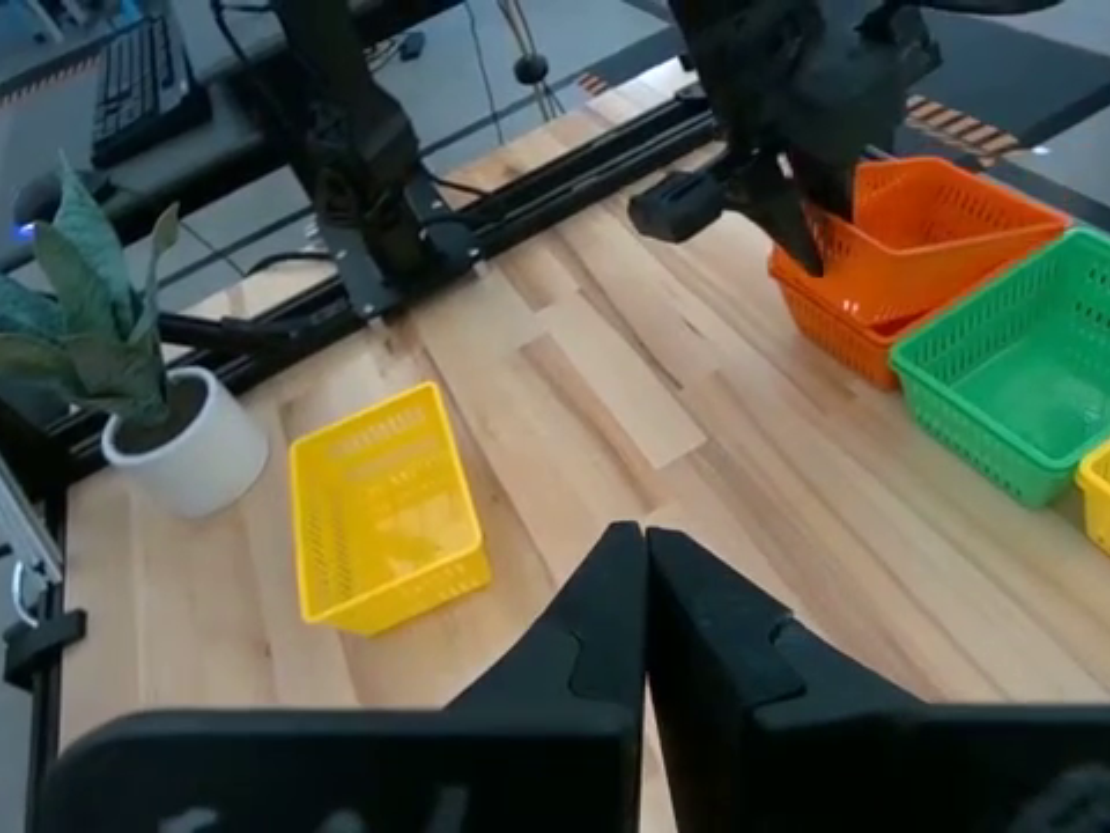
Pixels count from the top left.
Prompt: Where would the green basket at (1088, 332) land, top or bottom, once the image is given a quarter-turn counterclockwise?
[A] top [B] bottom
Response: A

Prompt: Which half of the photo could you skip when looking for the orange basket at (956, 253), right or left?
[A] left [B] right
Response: A

